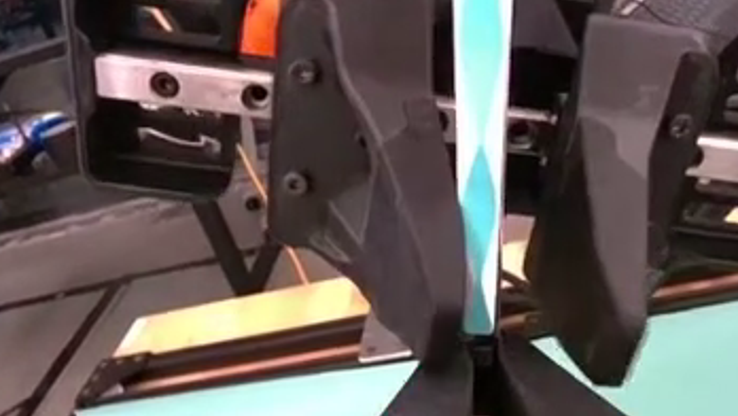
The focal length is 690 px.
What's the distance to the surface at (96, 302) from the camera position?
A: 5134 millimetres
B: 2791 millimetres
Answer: B
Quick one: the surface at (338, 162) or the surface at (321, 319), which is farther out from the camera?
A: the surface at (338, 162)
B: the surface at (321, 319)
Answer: B
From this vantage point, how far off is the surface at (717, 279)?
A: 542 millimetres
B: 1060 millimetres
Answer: A
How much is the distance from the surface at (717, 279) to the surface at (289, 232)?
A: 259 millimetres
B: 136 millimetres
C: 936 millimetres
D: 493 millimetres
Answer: D
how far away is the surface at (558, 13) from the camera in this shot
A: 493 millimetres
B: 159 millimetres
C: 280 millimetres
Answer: B
